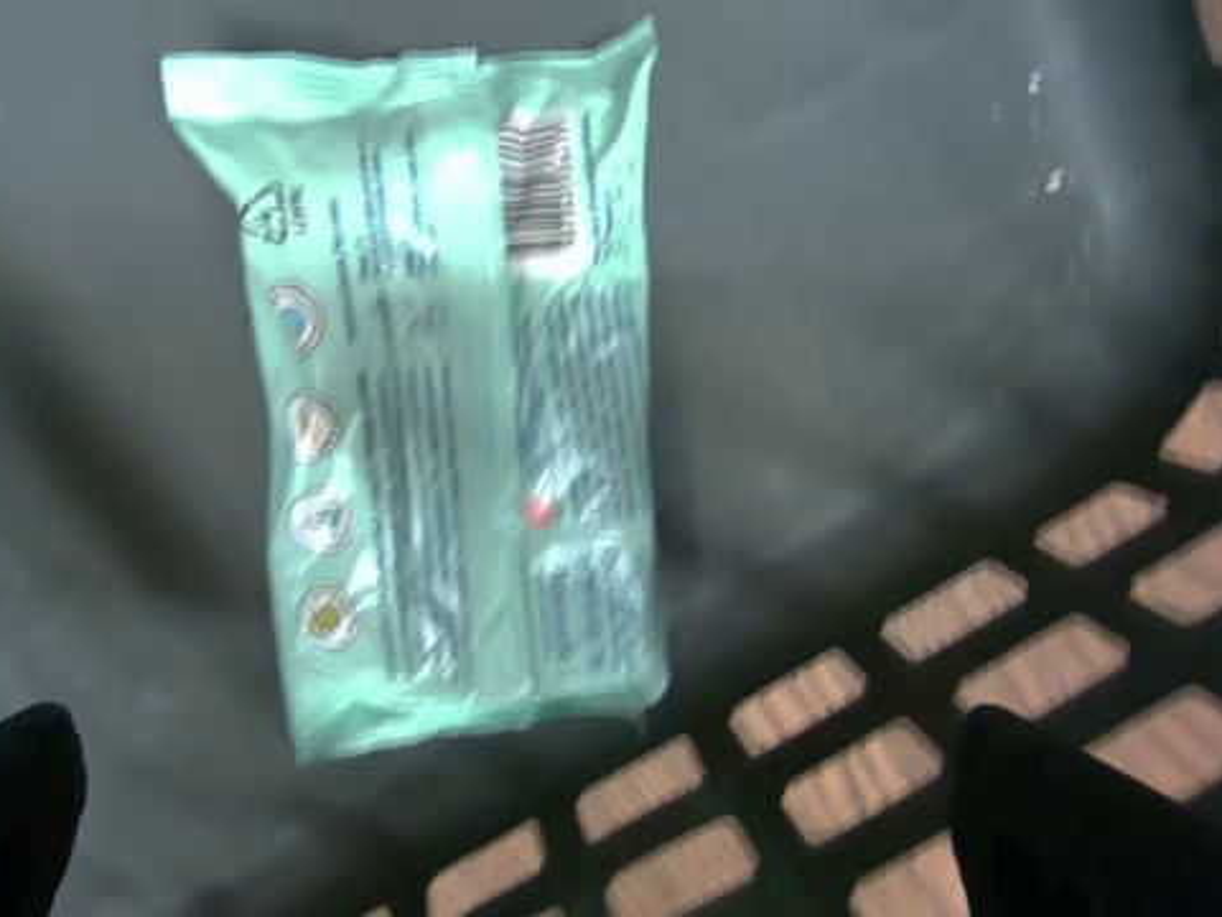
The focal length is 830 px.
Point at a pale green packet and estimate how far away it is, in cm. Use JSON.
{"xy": [428, 174], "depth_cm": 14.1}
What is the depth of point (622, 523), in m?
0.158
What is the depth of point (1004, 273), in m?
0.174
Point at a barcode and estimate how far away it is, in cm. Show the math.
Pixel: (535, 143)
Endpoints: (534, 122), (542, 257)
Span in the image = sqrt((542 - 534)^2 + (257 - 122)^2) = 135 px
True span: about 2.3 cm
Depth = focal length * true span / span in the image = 830 * 2.3 / 135 = 14.1 cm
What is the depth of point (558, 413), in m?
0.152
